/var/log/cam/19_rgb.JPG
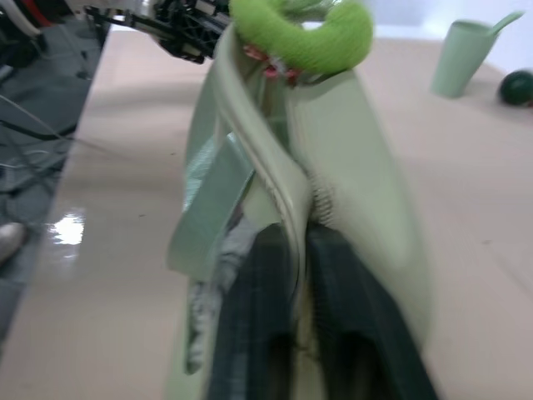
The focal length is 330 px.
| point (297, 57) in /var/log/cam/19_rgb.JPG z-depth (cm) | 13.5 |
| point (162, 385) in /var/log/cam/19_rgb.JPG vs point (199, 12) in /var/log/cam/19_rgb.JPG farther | point (199, 12) in /var/log/cam/19_rgb.JPG |
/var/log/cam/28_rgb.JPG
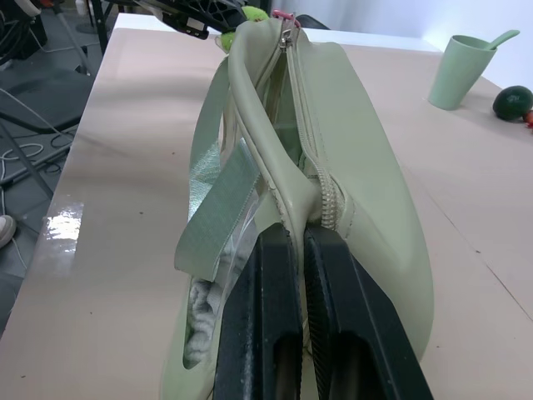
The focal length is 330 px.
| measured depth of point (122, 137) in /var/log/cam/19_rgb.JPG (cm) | 36.5 |
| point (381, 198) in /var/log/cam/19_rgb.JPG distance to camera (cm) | 10.6 |
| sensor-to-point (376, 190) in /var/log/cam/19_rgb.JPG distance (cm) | 10.7 |
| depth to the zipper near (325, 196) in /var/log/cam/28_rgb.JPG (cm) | 9.9 |
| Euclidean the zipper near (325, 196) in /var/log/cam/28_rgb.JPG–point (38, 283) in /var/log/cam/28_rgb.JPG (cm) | 22.6 |
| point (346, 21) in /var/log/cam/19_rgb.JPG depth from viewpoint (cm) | 13.2 |
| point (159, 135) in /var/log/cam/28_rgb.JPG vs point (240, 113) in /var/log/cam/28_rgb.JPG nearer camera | point (240, 113) in /var/log/cam/28_rgb.JPG |
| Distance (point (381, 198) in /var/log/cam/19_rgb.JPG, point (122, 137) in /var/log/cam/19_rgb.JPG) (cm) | 33.2 |
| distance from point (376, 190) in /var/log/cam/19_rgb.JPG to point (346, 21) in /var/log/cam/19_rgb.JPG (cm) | 7.4 |
